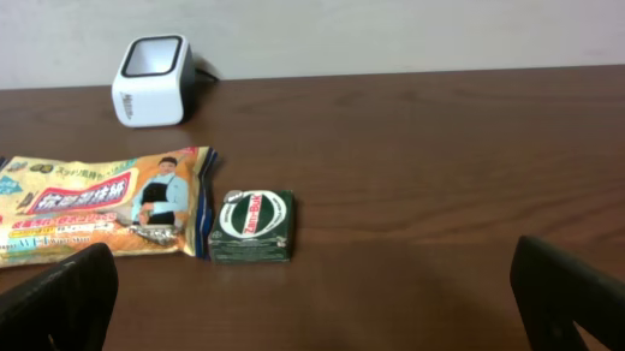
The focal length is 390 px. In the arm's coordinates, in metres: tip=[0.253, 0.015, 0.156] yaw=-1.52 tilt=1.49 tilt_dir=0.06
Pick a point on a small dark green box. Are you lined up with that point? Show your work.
Small dark green box: pixel (250, 225)
Going straight down, the gripper lands: below the picture
Gap right in the picture: about -0.058 m
Gap up in the picture: about 0.167 m
Picture right, in the arm's axes = (cos(yaw), sin(yaw)) = (cos(-1.52), sin(-1.52)) = (0.051, -0.999)
Picture up, in the arm's axes = (-sin(yaw), cos(yaw)) = (0.999, 0.051)
Move = gap right * picture right + gap up * picture up = -0.058 * (0.051, -0.999) + 0.167 * (0.999, 0.051) = (0.164, 0.066) m
Target = tip + move = (0.253, 0.015) + (0.164, 0.066) = (0.417, 0.081) m
Distance to move = sqrt(0.164^2 + 0.066^2) = 0.177 m
Lined up (within 0.02 m)? 0.177 >= 0.02, so no
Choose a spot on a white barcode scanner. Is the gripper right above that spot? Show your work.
White barcode scanner: pixel (150, 79)
Going straight down, the gripper lands: below the picture
Gap right in the picture: about -0.204 m
Gap up in the picture: about 0.385 m
Picture right, in the arm's axes = (cos(yaw), sin(yaw)) = (cos(-1.52), sin(-1.52)) = (0.051, -0.999)
Picture up, in the arm's axes = (-sin(yaw), cos(yaw)) = (0.999, 0.051)
Move = gap right * picture right + gap up * picture up = -0.204 * (0.051, -0.999) + 0.385 * (0.999, 0.051) = (0.374, 0.223) m
Target = tip + move = (0.253, 0.015) + (0.374, 0.223) = (0.627, 0.238) m
Distance to move = sqrt(0.374^2 + 0.223^2) = 0.435 m
Lined up (within 0.02 m)? 0.435 >= 0.02, so no
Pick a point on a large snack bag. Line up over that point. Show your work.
Large snack bag: pixel (77, 213)
Going straight down, the gripper lands: below the picture
Gap right in the picture: about -0.196 m
Gap up in the picture: about 0.173 m
Picture right, in the arm's axes = (cos(yaw), sin(yaw)) = (cos(-1.52), sin(-1.52)) = (0.051, -0.999)
Picture up, in the arm's axes = (-sin(yaw), cos(yaw)) = (0.999, 0.051)
Move = gap right * picture right + gap up * picture up = -0.196 * (0.051, -0.999) + 0.173 * (0.999, 0.051) = (0.163, 0.205) m
Target = tip + move = (0.253, 0.015) + (0.163, 0.205) = (0.416, 0.220) m
Distance to move = sqrt(0.163^2 + 0.205^2) = 0.262 m
Already lined up (within 0.02 m)? 0.262 >= 0.02, so no
